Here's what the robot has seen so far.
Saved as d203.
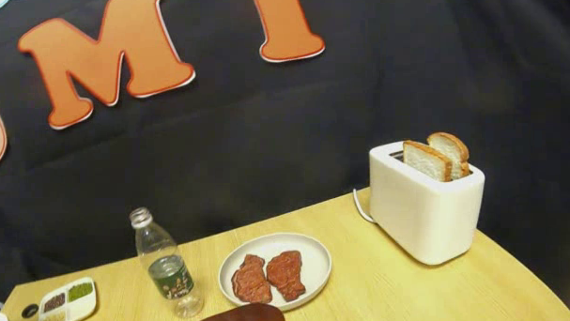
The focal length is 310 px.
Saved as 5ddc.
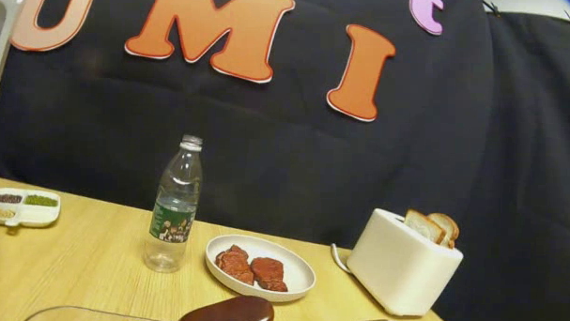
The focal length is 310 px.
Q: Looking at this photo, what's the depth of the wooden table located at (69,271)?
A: Approx. 31.0 cm
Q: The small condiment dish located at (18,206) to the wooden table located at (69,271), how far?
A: Approx. 25.7 cm
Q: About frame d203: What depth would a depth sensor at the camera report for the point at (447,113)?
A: Approx. 84.5 cm
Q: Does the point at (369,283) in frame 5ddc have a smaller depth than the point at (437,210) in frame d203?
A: No
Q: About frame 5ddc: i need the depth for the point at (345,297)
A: Approx. 50.4 cm
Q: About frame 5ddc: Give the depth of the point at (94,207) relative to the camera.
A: Approx. 56.7 cm
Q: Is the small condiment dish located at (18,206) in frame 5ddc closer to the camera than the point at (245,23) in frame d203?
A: Yes
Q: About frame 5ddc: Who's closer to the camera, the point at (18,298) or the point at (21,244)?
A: The point at (18,298)
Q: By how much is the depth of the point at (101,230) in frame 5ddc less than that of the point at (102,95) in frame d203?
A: 10.7 cm
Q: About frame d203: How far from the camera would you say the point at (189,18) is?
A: Approx. 59.0 cm
